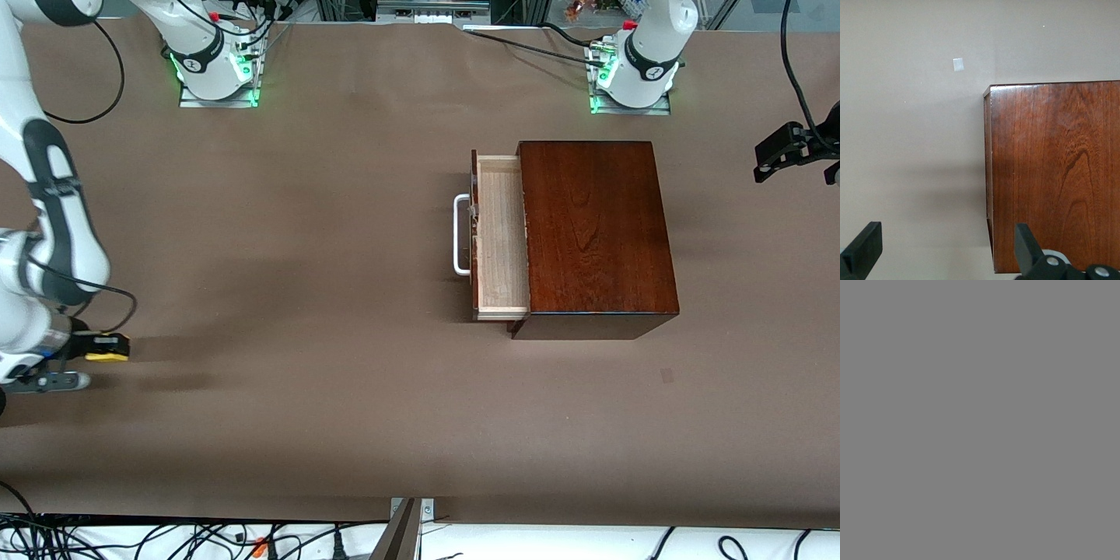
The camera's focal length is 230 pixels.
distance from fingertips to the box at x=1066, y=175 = 0.290 metres
